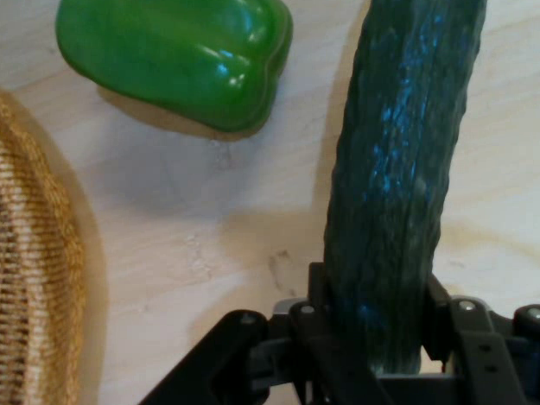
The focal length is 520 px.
Next, the distance between the surface at x=256, y=117 and the surface at x=156, y=256. In cm, please. Just the number.
9.1
Please report the distance between the lens and the surface at x=256, y=117. In cm, please. Just the number.
22.0
What is the distance between the camera and the surface at x=104, y=144? In cm, please. Just the number.
26.4
Between the surface at x=428, y=90 and the surface at x=64, y=96, which is further from where the shot was taken?
surface at x=64, y=96
